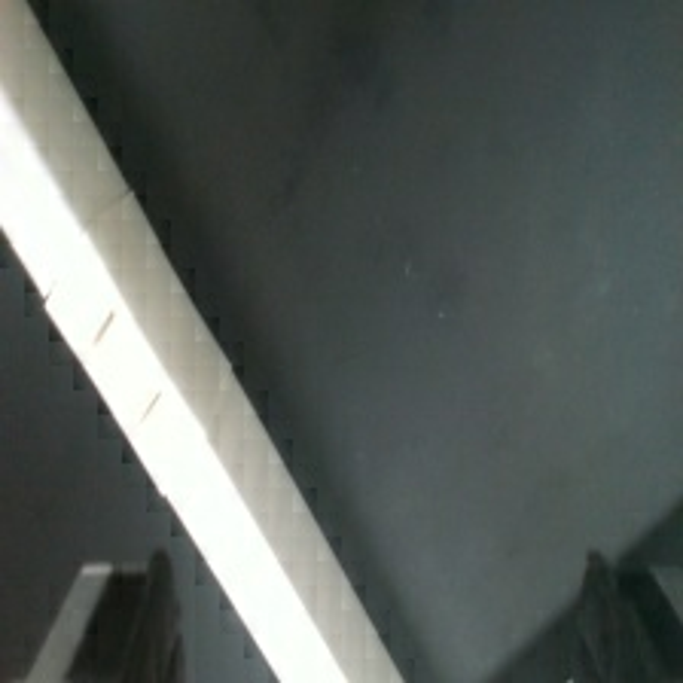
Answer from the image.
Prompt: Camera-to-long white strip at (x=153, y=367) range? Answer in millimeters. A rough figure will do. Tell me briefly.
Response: Around 152 millimeters.

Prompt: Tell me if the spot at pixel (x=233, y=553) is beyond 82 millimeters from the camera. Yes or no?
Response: yes

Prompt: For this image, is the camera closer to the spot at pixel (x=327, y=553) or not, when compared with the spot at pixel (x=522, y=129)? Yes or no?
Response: no

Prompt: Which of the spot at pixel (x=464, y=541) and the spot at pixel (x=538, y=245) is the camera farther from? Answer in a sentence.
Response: The spot at pixel (x=464, y=541) is deeper.

